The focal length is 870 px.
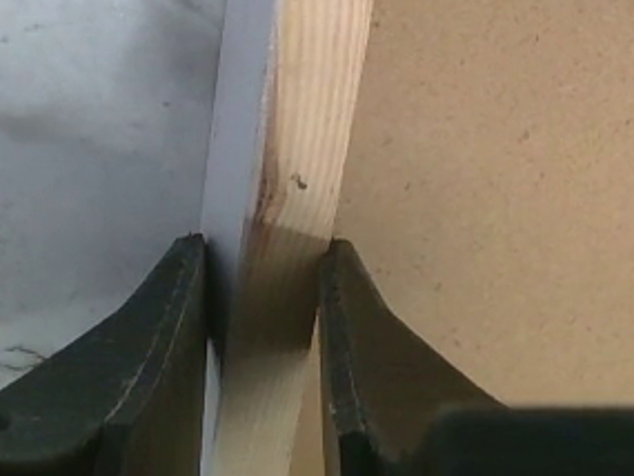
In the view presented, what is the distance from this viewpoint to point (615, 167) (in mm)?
166

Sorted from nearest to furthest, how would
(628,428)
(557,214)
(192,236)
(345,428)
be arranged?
1. (628,428)
2. (345,428)
3. (192,236)
4. (557,214)

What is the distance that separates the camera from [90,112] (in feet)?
0.440

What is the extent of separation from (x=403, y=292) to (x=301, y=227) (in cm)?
3.9

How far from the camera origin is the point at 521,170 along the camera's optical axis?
0.159m

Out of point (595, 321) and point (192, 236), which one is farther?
point (595, 321)

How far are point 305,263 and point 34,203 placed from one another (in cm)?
4.4

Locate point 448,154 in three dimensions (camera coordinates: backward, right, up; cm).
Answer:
(-15.1, 2.3, 1.5)

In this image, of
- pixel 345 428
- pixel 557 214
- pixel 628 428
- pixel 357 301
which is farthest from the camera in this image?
pixel 557 214

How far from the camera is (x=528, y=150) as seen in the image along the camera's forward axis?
15.7cm

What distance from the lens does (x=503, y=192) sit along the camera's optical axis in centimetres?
16.0

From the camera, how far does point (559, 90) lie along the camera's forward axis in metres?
0.153

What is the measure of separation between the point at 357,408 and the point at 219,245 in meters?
0.063

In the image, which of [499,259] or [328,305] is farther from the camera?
[499,259]

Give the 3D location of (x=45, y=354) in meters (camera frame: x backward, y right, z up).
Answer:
(-0.153, -0.047, -0.020)

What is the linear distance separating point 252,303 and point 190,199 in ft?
0.080

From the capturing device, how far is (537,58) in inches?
5.83

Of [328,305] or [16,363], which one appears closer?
[328,305]

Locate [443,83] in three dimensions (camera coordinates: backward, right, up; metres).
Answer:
(-0.144, 0.021, 0.026)

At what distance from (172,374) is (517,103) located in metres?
0.080

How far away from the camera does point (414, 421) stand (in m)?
0.076

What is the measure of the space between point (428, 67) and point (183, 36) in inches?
1.58

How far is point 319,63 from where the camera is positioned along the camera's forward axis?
0.403 feet
